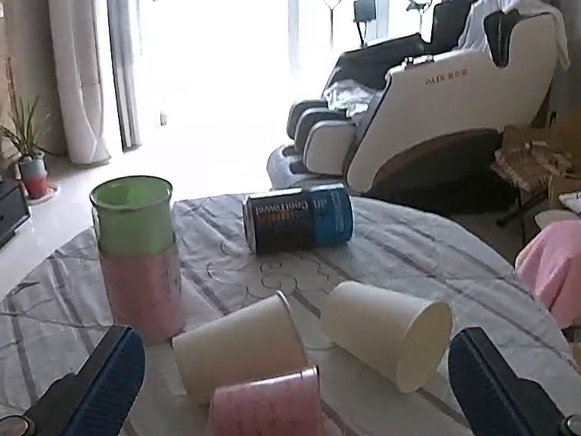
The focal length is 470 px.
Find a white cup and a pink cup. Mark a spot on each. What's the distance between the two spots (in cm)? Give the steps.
White cup: pixel (397, 334), depth ≈ 30.4 cm
Pink cup: pixel (262, 422), depth ≈ 25.0 cm
Offset across the image ≈ 9.6 cm
Depth offset = 30.4 - 25.0 = 5.4 cm
Distance = √(offset across the image² + depth offset²) = √(9.6² + 5.4²) = 11.0 cm
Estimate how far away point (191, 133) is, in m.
3.025
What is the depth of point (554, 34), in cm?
172.7
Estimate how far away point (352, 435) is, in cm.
29.2
